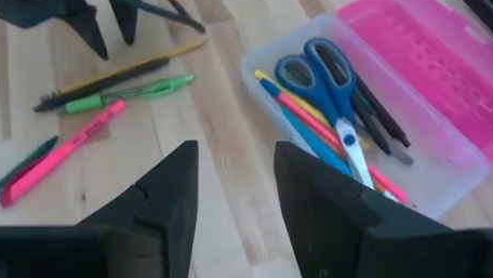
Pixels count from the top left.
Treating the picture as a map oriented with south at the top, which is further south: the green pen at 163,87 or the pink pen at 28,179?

the green pen

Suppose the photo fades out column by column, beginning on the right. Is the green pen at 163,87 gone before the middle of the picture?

no

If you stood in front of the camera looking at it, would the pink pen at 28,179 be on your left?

no

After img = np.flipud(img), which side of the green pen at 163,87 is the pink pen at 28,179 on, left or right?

left

